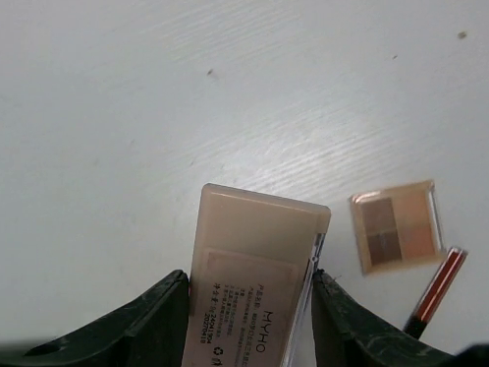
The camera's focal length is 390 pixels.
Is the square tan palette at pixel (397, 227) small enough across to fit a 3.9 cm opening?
No
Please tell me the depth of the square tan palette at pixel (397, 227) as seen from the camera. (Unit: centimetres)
31.7
